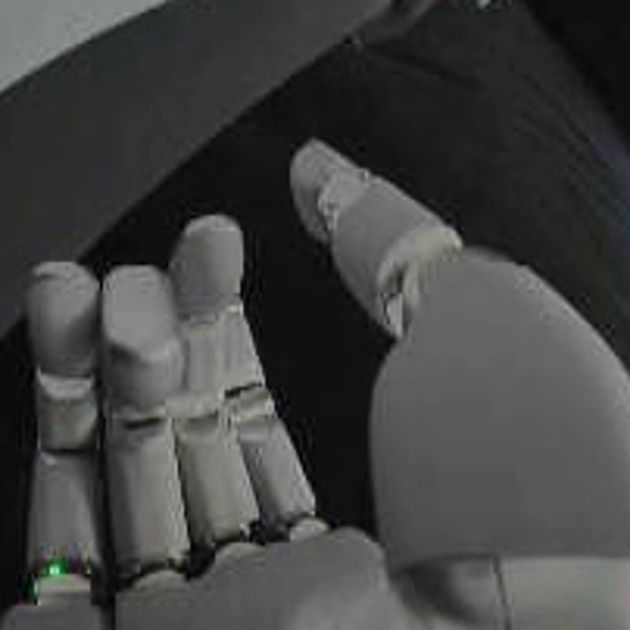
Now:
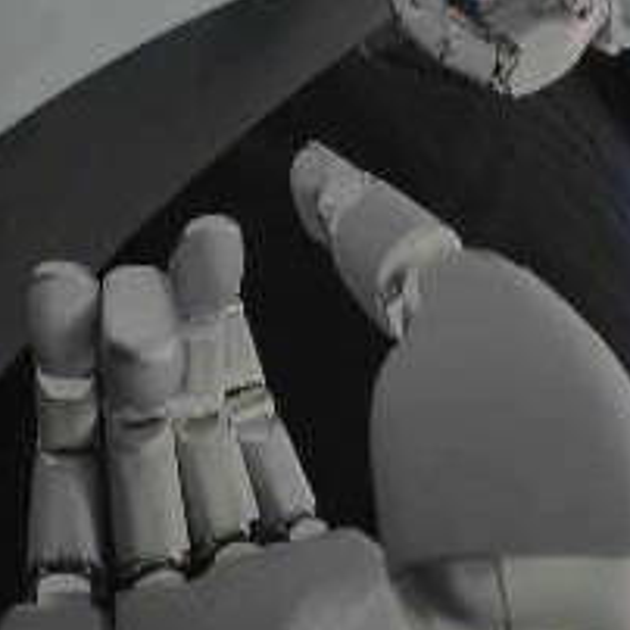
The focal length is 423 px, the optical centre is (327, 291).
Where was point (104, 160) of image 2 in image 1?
[87, 142]
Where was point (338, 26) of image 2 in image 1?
[330, 15]
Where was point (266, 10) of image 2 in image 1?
out of view
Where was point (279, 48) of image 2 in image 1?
[268, 34]
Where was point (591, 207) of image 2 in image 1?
[585, 205]
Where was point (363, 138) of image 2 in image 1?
[356, 131]
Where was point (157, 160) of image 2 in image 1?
[142, 145]
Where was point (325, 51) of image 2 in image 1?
[317, 40]
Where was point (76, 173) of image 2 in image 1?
[57, 154]
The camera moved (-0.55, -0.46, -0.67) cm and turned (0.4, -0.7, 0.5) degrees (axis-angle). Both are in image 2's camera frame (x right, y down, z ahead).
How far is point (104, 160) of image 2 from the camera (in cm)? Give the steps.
Match in image 1: (87, 142)
Lens distortion: too large to triangulate
Depth by eye ≈ 23.0 cm
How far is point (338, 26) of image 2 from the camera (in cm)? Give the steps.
Match in image 1: (330, 15)
Lens distortion: too large to triangulate
Depth by eye ≈ 45.8 cm
